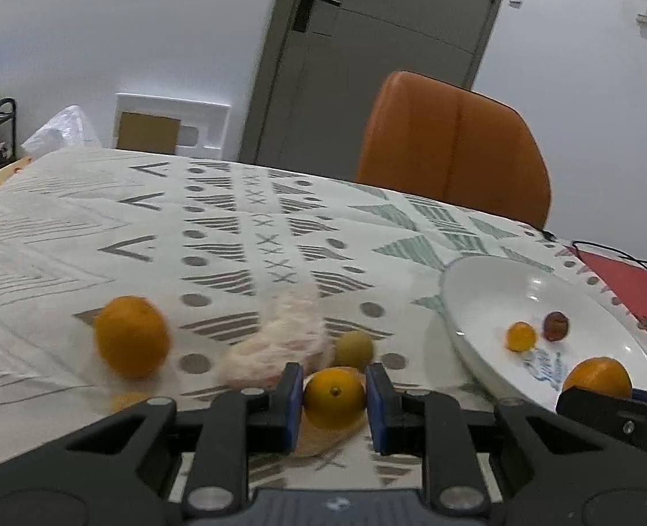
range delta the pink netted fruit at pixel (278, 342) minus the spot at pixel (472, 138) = -59.5 cm
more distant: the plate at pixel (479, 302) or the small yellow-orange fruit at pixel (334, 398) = the plate
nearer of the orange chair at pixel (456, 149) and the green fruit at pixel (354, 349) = the green fruit
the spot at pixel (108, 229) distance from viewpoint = 31.0 cm
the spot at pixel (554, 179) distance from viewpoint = 121.8 cm
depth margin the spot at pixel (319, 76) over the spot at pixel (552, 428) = 148.7 cm
